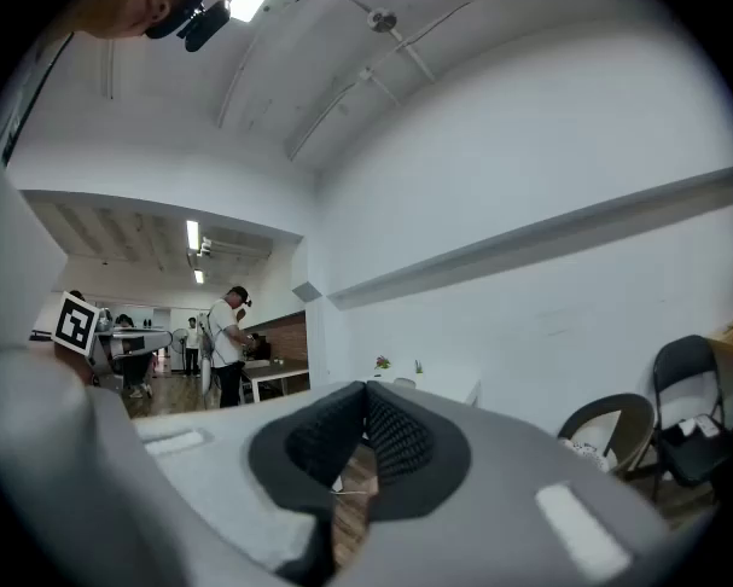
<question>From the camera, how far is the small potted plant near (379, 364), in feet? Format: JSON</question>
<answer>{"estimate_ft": 4.4}</answer>
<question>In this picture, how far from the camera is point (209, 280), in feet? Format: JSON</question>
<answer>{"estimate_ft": 17.3}</answer>
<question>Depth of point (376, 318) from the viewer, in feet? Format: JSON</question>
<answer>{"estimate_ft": 5.1}</answer>
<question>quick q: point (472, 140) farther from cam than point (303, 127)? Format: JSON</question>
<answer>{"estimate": false}</answer>
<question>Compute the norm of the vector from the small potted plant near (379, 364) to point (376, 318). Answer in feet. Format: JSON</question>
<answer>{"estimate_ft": 1.3}</answer>
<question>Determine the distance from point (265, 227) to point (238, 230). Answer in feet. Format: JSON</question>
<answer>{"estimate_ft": 1.0}</answer>
